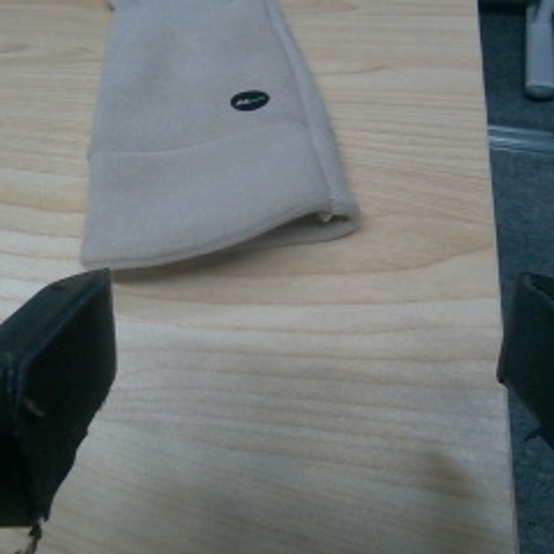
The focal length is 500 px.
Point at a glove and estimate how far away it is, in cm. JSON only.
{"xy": [215, 174], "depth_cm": 16.4}
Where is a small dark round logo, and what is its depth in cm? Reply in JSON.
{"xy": [250, 100], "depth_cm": 19.0}
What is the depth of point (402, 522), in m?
0.106
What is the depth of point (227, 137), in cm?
17.6
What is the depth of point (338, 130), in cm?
19.7
